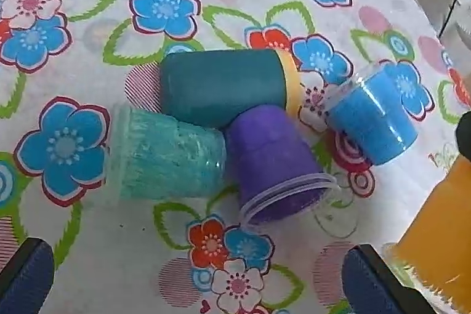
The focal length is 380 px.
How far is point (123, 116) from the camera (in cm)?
24.8
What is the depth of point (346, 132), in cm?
33.1
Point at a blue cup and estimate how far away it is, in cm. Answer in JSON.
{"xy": [374, 117], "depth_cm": 30.2}
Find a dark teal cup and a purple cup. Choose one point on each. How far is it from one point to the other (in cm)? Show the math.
Dark teal cup: pixel (223, 87), depth ~ 29.0 cm
Purple cup: pixel (275, 164), depth ~ 25.3 cm
Difference in the image plane ~ 6.6 cm
Depth difference = 29.0 - 25.3 = 3.7 cm
Straight-line distance = sqrt(difference in the image plane**2 + depth difference**2) = sqrt(6.6**2 + 3.7**2) = 7.6 cm
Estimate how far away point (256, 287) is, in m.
0.274
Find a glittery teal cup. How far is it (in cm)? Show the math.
Location: (167, 161)
Opposite edges: (109, 151), (225, 159)
Size in the image = sqrt((225 - 109)**2 + (159 - 151)**2) = 116 px
True size ~ 8.0 cm
Depth = focal length * true size / size in the image = 380 * 8.0 / 116 = 26.2 cm
